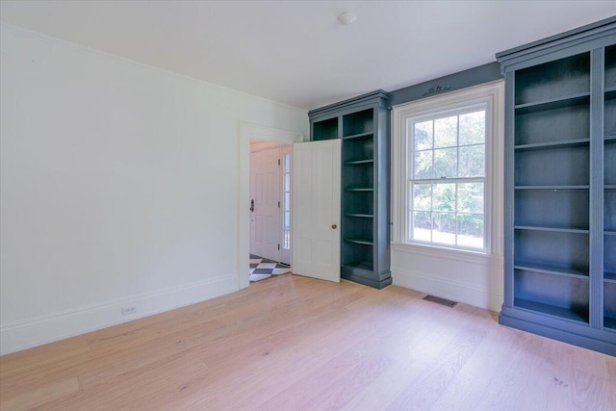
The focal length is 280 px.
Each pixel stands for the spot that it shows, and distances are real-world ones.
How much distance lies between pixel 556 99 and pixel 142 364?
3912 mm

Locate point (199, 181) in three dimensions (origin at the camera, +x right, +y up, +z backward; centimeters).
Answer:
(-126, 28, -331)

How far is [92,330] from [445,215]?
150 inches

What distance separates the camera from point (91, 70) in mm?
2586

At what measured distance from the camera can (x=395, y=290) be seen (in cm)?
363

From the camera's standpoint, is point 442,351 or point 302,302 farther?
point 302,302

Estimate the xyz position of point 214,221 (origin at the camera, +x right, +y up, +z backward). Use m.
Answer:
(-1.14, -0.20, -3.45)

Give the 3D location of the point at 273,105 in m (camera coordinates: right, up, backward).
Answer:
(-0.49, 1.42, -4.03)

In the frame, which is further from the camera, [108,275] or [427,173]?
[427,173]

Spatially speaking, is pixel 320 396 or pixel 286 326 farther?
pixel 286 326

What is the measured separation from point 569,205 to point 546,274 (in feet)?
2.21

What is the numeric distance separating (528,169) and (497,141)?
1.32 feet

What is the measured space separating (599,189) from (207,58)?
11.6ft

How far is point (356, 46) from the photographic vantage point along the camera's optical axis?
8.34 ft

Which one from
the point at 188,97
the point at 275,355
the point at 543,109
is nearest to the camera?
the point at 275,355

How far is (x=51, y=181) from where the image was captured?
2.41 meters

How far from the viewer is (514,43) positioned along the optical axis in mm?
2512

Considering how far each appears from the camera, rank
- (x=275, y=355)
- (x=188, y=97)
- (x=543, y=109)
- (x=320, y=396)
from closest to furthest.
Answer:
1. (x=320, y=396)
2. (x=275, y=355)
3. (x=543, y=109)
4. (x=188, y=97)

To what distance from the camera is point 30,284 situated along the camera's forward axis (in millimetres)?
2324

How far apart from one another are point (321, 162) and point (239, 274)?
6.34 ft

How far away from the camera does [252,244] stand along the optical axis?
5820 millimetres

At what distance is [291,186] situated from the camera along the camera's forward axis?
442cm

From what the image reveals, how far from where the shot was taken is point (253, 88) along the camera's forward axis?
11.5 feet
